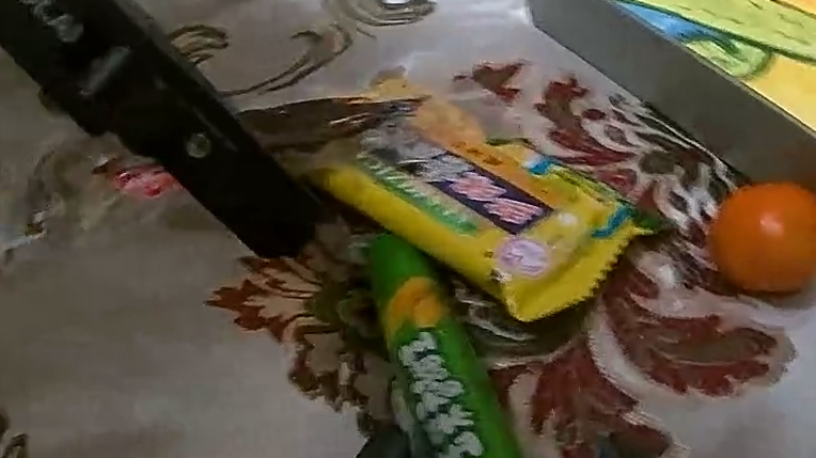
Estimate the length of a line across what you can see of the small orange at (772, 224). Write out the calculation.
True span ≈ 2.9 cm
Edge pixels: (772, 183), (772, 293)
Span in the image = 293 - 183 = 110 px
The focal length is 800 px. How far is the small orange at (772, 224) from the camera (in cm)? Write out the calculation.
Distance from the camera = focal length · true span / span in the image = 800 · 2.9 / 110 = 21.1 cm
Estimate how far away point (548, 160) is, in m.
0.22
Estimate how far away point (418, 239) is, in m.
0.20
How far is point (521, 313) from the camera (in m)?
0.18
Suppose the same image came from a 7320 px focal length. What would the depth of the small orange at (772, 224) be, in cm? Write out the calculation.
Distance from the camera = focal length · true span / span in the image = 7320 · 2.9 / 110 = 193.0 cm
